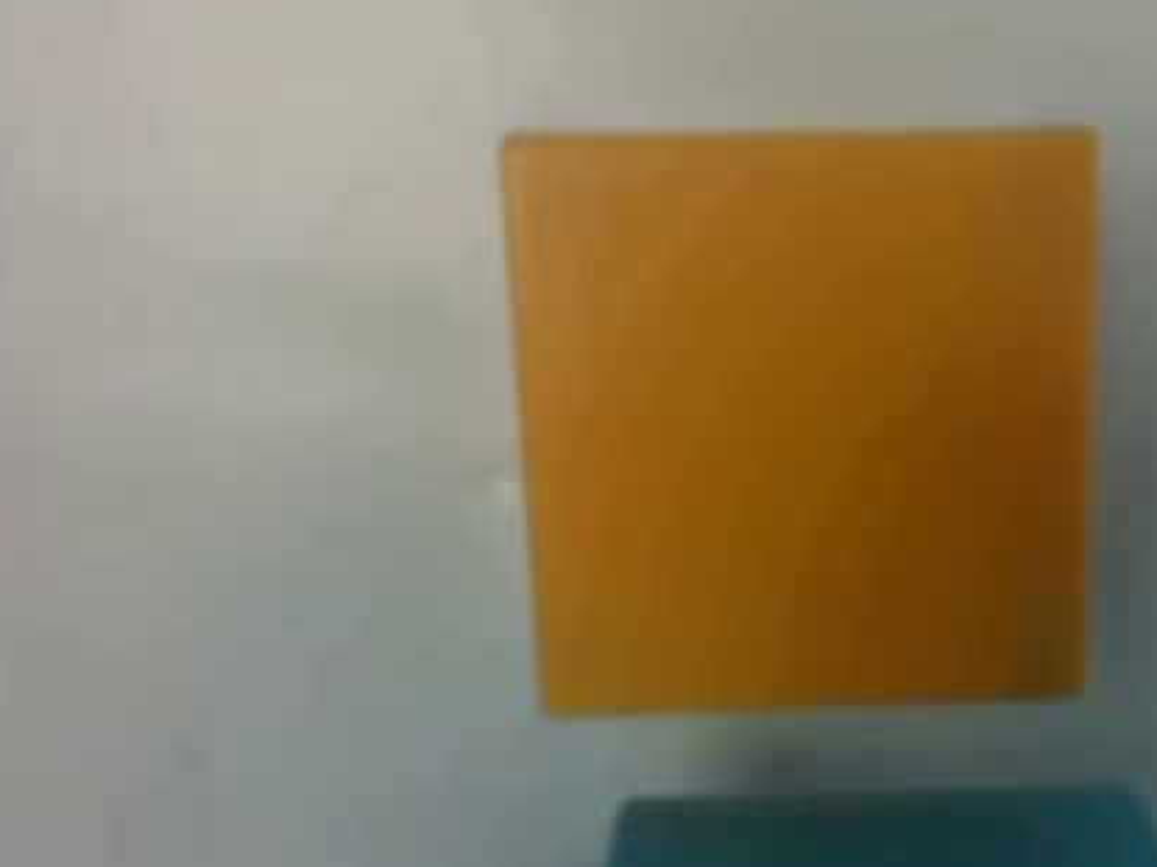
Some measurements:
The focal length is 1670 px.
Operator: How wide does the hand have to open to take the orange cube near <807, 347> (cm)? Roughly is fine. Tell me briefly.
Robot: From the image, the width of the orange cube near <807, 347> is estimated at 4 centimeters.
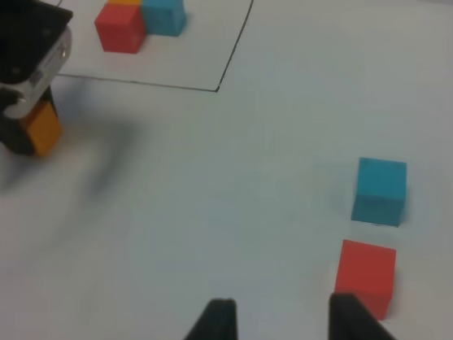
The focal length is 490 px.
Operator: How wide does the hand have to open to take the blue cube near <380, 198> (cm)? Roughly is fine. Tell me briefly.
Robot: From the image, the width of the blue cube near <380, 198> is estimated at 4 centimeters.
